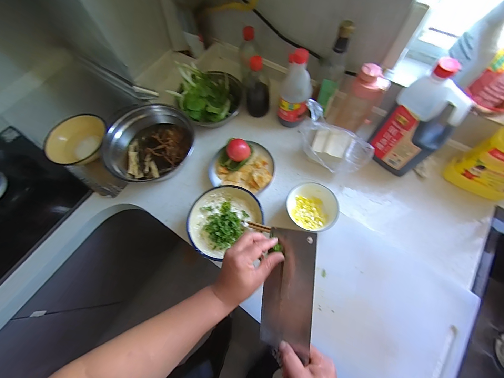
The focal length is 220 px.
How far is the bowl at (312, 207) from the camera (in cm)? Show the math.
Opposite edges: (285, 207), (339, 207)
Physical size ≈ 13.1 cm
Size in pixels = 339 - 285 = 54 px
Distance = focal length * physical size / size in pixels = 220 * 13.1 / 54 = 53.4 cm
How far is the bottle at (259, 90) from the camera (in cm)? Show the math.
Opposite edges: (257, 55), (257, 117)
Physical size ≈ 17.7 cm
Size in pixels = 117 - 55 = 62 px
Distance = focal length * physical size / size in pixels = 220 * 17.7 / 62 = 62.8 cm
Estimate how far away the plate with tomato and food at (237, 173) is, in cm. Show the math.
Opposite edges: (208, 168), (275, 168)
Physical size ≈ 18.1 cm
Size in pixels = 275 - 208 = 67 px
Distance = focal length * physical size / size in pixels = 220 * 18.1 / 67 = 59.4 cm
